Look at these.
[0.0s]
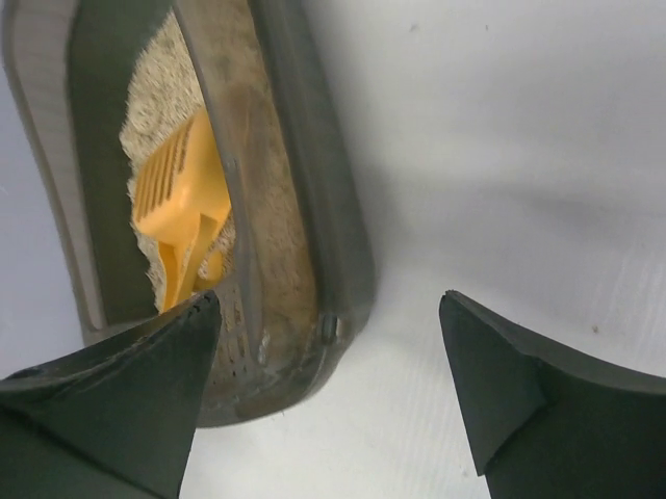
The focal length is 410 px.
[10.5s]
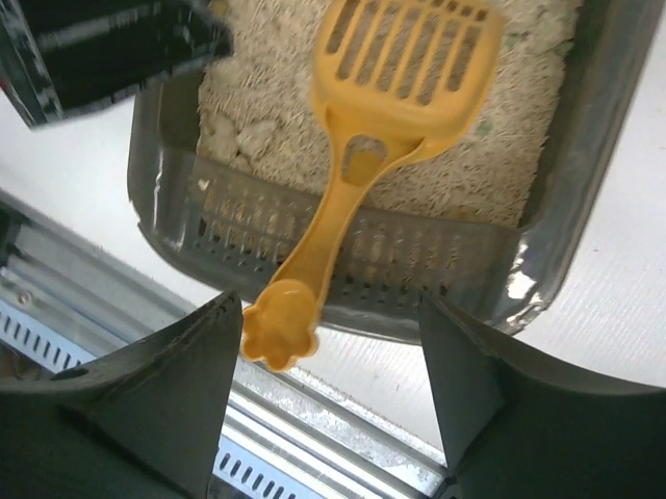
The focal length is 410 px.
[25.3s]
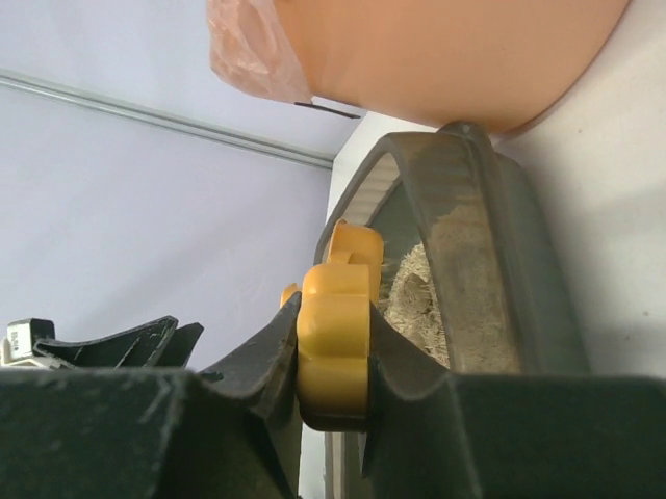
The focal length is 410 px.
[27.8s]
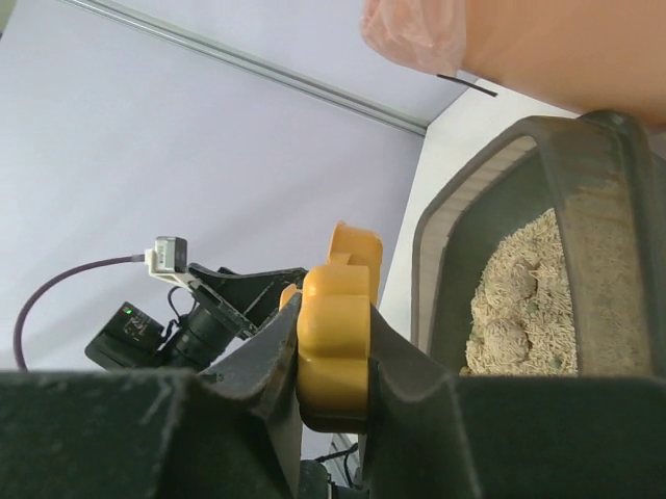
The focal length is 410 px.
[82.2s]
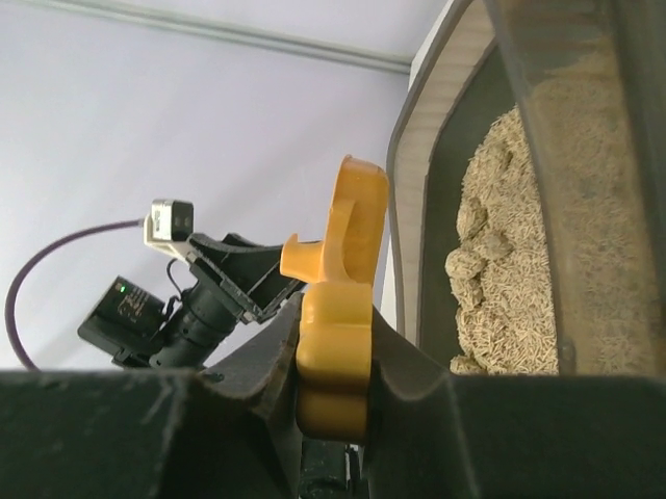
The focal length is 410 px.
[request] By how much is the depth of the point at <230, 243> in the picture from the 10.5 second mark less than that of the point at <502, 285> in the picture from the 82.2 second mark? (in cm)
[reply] 8.4
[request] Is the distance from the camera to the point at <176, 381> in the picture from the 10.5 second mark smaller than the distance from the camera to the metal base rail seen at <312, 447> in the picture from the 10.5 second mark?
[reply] yes
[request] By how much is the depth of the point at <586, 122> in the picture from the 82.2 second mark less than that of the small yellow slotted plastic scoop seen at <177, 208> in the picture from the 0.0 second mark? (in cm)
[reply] 6.4
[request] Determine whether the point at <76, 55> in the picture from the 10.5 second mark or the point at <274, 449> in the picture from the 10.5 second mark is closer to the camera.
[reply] point at <76, 55> in the picture from the 10.5 second mark
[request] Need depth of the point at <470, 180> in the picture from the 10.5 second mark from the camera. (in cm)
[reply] 26.4
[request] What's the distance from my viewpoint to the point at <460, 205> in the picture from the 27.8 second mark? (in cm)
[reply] 43.9
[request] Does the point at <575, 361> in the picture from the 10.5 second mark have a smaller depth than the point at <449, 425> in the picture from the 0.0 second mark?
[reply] no
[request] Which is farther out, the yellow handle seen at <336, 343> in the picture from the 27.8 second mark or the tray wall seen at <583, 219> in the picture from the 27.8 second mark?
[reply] tray wall
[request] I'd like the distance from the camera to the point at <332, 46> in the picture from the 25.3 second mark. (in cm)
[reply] 24.7
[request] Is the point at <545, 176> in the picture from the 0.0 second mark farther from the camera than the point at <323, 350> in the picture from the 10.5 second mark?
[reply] no
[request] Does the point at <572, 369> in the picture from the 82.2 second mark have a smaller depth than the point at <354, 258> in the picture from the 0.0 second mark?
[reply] yes
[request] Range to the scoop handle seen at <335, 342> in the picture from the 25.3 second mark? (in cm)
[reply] 9.2
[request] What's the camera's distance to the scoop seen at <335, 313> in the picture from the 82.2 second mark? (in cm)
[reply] 9.9
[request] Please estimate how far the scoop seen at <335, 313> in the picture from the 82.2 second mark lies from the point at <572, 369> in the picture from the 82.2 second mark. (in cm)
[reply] 9.4
